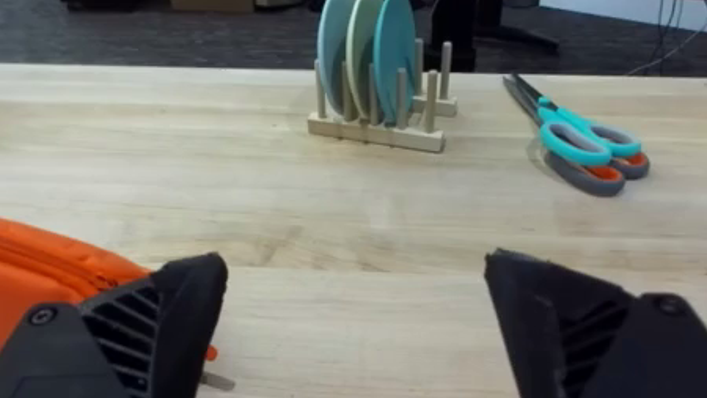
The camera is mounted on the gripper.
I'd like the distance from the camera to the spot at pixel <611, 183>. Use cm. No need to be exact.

46 cm

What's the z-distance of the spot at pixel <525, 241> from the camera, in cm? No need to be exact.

42 cm

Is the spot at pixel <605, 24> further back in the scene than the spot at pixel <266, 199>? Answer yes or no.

yes

